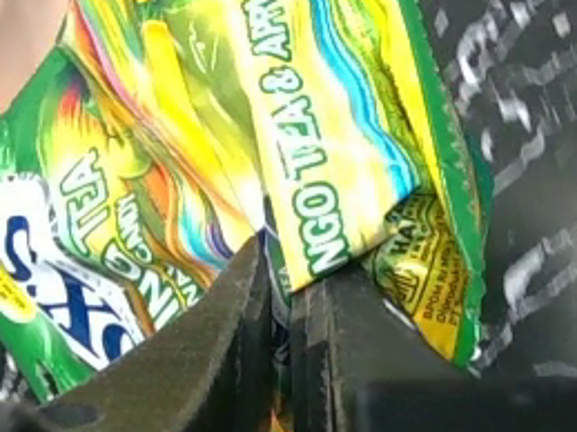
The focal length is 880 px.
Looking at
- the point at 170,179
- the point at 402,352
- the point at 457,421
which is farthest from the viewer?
the point at 170,179

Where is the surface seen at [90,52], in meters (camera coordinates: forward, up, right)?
(0.185, 0.035, -0.042)

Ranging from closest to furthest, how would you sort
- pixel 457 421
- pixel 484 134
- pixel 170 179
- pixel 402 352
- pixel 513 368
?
1. pixel 457 421
2. pixel 402 352
3. pixel 170 179
4. pixel 513 368
5. pixel 484 134

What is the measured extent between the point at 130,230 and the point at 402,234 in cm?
7.5

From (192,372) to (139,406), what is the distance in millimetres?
10

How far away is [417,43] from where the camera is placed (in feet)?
0.417

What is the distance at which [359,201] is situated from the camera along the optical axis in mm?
120

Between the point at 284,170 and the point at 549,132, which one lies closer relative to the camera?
the point at 284,170

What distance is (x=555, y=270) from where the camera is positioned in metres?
0.385

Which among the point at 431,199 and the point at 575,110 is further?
the point at 575,110

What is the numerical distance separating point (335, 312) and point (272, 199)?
0.022 meters

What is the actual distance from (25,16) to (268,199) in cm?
37.6

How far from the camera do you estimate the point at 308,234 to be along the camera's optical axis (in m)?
0.120

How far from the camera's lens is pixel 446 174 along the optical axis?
0.408ft

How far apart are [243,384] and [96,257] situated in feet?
0.299

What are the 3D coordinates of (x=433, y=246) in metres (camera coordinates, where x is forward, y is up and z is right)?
(0.127, -0.004, 0.021)

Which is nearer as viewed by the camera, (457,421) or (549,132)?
(457,421)

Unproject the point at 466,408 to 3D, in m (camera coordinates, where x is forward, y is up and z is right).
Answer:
(0.038, -0.008, 0.008)

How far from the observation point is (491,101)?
1.354ft

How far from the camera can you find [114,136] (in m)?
0.187

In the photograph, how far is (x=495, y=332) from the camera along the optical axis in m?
0.390

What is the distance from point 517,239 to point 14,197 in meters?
0.250

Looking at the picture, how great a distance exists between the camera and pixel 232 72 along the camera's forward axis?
130mm
